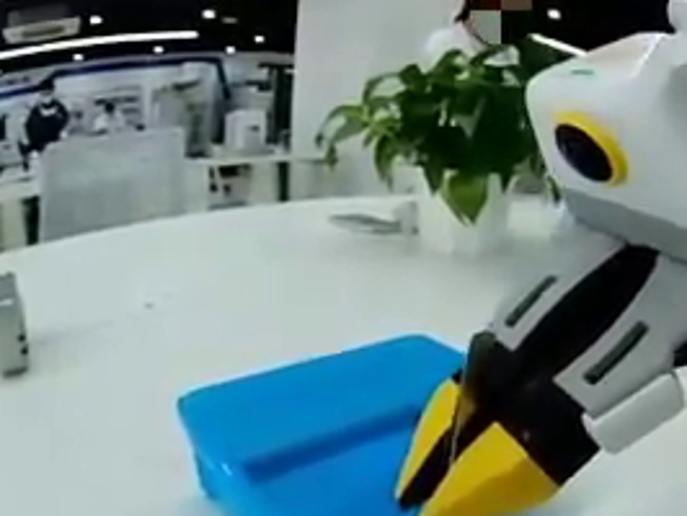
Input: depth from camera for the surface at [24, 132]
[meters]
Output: The camera is 4.09 meters from the surface at [24, 132].
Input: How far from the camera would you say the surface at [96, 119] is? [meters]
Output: 4.38 meters from the camera.
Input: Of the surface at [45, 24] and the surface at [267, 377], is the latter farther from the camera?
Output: no
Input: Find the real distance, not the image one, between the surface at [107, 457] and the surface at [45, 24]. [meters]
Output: ~4.89 meters
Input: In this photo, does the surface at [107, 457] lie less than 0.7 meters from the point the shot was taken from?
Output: yes
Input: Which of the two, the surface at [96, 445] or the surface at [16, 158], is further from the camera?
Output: I think the surface at [16, 158].
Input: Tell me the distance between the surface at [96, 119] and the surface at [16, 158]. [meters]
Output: Estimated: 0.76 meters.
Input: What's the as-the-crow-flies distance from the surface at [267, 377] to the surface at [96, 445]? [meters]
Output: It comes to 0.13 meters.
